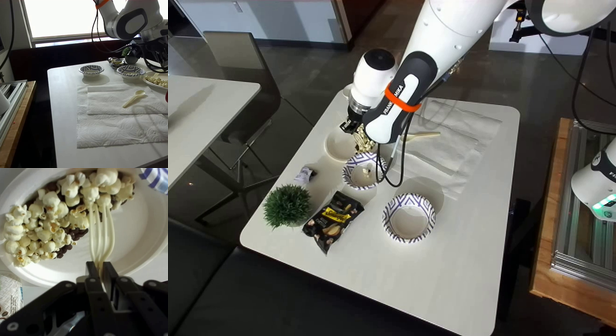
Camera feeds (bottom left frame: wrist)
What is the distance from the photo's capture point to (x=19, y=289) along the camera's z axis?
253mm

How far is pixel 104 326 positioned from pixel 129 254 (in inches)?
8.03

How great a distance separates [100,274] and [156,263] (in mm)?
185

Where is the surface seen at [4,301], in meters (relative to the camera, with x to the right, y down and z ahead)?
(-0.106, 0.066, 0.218)

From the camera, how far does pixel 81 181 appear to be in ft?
0.472

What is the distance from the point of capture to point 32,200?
0.533 ft

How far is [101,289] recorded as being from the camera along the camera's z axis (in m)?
0.115

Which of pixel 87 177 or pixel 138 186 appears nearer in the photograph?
pixel 87 177

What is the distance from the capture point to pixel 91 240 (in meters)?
0.172

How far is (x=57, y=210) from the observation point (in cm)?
16.4

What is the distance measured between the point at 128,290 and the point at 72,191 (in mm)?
91

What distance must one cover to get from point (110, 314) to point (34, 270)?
0.587ft

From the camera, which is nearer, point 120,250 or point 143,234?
point 143,234

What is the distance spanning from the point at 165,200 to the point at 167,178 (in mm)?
44

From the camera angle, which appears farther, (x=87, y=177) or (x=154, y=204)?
(x=154, y=204)

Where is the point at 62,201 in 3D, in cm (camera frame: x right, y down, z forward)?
(-2.1, -4.8, 16.4)

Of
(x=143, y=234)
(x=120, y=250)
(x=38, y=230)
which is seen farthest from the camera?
(x=120, y=250)

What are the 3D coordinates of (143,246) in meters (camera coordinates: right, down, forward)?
(0.084, -0.007, 0.251)

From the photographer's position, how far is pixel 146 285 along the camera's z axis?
0.124 meters

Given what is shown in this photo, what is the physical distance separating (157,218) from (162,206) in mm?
20

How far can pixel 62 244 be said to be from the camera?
0.201 metres

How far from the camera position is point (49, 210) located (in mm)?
155

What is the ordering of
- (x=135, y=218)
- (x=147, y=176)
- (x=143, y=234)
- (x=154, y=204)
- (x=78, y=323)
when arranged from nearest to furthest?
1. (x=78, y=323)
2. (x=147, y=176)
3. (x=154, y=204)
4. (x=135, y=218)
5. (x=143, y=234)
